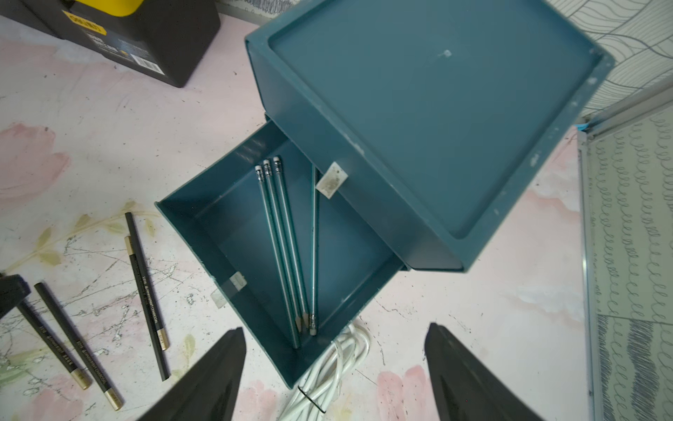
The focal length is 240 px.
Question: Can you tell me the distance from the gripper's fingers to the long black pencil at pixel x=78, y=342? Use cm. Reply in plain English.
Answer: Around 37.3 cm to the long black pencil at pixel x=78, y=342.

